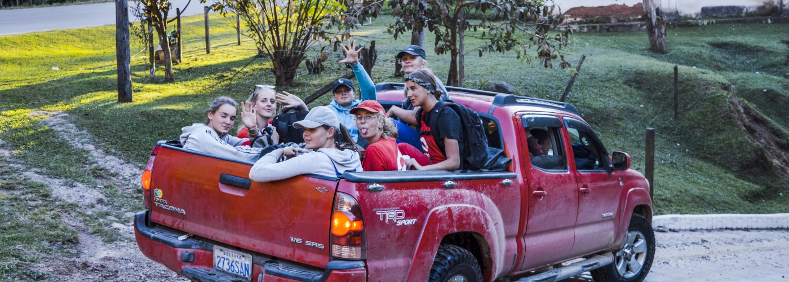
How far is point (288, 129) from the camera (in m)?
5.57
